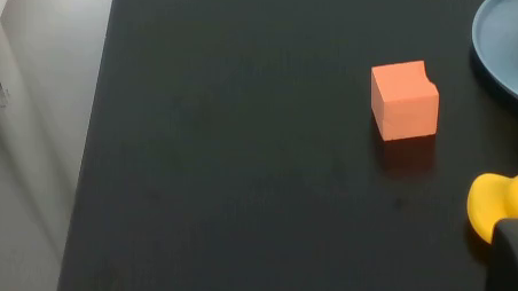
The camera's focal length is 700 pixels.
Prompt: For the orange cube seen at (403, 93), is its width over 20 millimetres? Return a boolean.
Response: true

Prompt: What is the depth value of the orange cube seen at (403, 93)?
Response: about 505 millimetres

